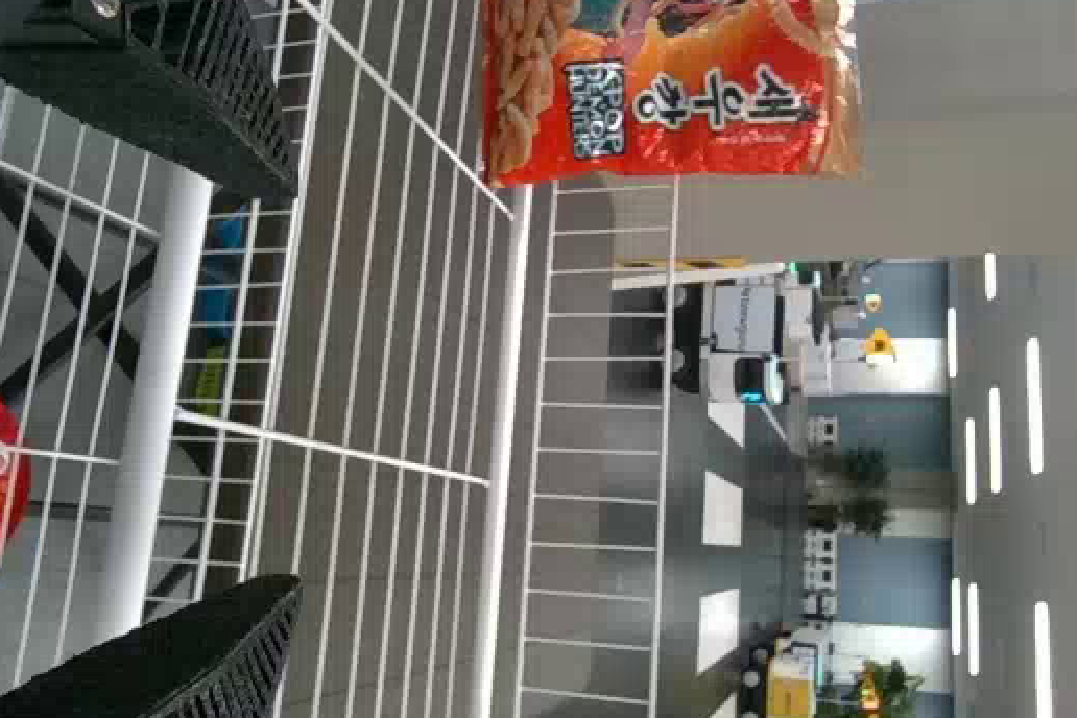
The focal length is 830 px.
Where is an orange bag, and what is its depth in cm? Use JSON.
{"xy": [671, 34], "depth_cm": 43.5}
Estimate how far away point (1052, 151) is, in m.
1.539
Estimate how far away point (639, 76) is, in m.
0.440
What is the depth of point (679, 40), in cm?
43.7
